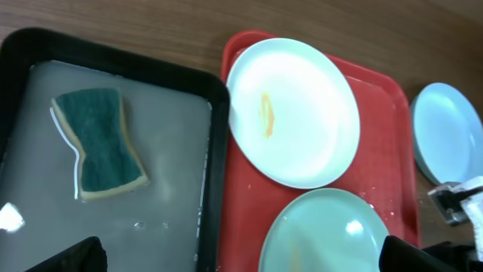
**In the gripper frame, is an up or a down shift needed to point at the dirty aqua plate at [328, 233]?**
You'd move down.

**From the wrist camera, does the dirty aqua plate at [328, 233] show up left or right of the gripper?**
Hmm, right.

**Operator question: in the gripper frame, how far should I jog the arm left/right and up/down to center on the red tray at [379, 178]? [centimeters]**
You'd move 19 centimeters right and 13 centimeters down.

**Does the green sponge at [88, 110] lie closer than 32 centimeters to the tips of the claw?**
Yep.

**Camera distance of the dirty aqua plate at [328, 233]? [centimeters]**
Looks like 33 centimeters.

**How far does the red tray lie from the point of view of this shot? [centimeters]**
Maybe 38 centimeters.

